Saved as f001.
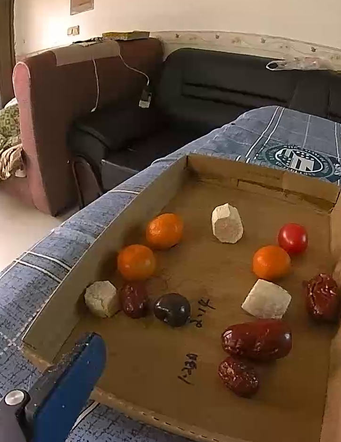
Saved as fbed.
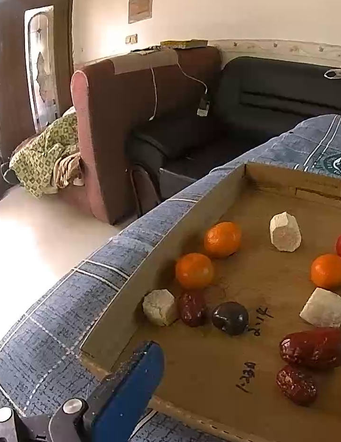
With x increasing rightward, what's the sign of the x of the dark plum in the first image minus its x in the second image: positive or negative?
negative
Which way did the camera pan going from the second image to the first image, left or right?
right
